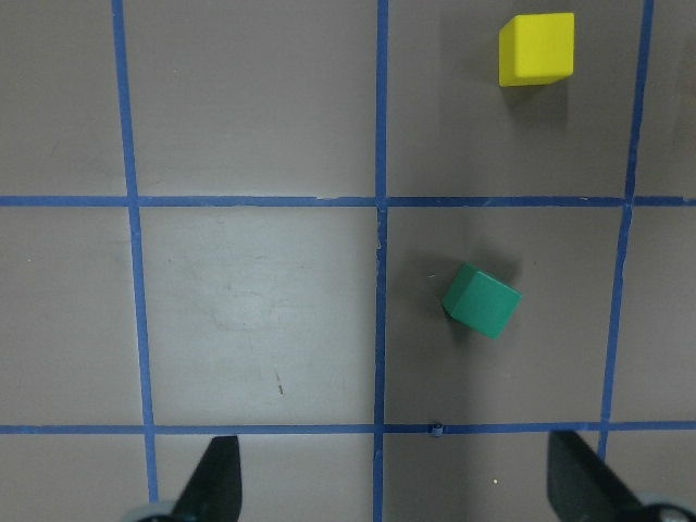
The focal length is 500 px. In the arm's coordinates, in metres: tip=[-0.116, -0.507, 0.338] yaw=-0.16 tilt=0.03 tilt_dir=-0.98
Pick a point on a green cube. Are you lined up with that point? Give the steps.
Green cube: at (480, 301)
Spot straight below the gripper: (358, 273)
Offset right in the image ≈ 0.108 m
Offset up in the image ≈ -0.019 m
Image right, in the arm's axes = (cos(yaw), sin(yaw)) = (cos(-0.16), sin(-0.16)) = (0.987, -0.159)
Image up, in the arm's axes = (-sin(yaw), cos(yaw)) = (0.159, 0.987)
Move = offset right * image right + offset up * image up = 0.108 * (0.987, -0.159) + (-0.019) * (0.159, 0.987) = (0.104, -0.036) m
Goal = tip + move = (-0.116, -0.507) + (0.104, -0.036) = (-0.012, -0.543) m
Length of the move = sqrt(0.104^2 + (-0.036)^2) = 0.110 m
Lined up (within 0.02 m)? 0.110 >= 0.02, so no
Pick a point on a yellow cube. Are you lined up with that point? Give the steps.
Yellow cube: at (537, 42)
Spot straight below the gripper: (358, 273)
Offset right in the image ≈ 0.151 m
Offset up in the image ≈ 0.200 m
Image right, in the arm's axes = (cos(yaw), sin(yaw)) = (cos(-0.16), sin(-0.16)) = (0.987, -0.159)
Image up, in the arm's axes = (-sin(yaw), cos(yaw)) = (0.159, 0.987)
Move = offset right * image right + offset up * image up = 0.151 * (0.987, -0.159) + 0.200 * (0.159, 0.987) = (0.181, 0.173) m
Goal = tip + move = (-0.116, -0.507) + (0.181, 0.173) = (0.065, -0.334) m
Length of the move = sqrt(0.181^2 + 0.173^2) = 0.250 m
Lined up (within 0.02 m)? 0.250 >= 0.02, so no
